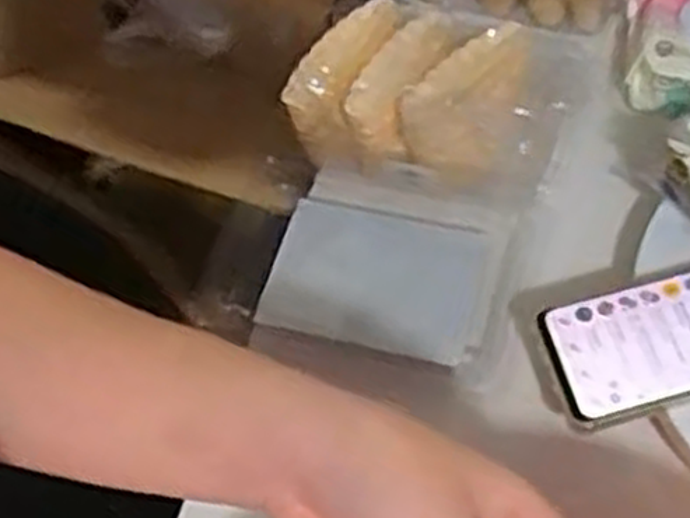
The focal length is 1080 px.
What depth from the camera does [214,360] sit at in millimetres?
382

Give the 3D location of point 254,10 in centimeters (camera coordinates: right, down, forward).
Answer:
(-9.1, -24.9, 107.7)

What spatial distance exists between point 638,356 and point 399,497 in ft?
0.940

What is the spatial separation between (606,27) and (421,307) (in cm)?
28.7

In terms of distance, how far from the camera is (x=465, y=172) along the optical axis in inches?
27.51

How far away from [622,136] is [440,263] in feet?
0.581

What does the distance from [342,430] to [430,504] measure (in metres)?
0.039

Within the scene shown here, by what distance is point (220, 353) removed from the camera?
385 millimetres

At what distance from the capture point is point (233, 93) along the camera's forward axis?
1.002 m

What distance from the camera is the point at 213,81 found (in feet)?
3.290

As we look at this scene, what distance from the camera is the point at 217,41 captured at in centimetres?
102.0

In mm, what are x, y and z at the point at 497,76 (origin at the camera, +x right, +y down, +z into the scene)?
(101, -121, 704)

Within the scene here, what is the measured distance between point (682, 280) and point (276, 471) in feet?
1.094

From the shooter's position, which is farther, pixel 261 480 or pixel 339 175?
pixel 339 175

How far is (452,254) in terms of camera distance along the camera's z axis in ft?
2.225

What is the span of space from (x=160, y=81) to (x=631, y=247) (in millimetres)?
507

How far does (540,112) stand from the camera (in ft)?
2.300

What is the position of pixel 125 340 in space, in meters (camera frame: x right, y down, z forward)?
(-0.077, 0.028, 0.386)

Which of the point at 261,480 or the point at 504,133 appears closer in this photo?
the point at 261,480

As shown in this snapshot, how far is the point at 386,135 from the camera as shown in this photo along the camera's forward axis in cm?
69.8
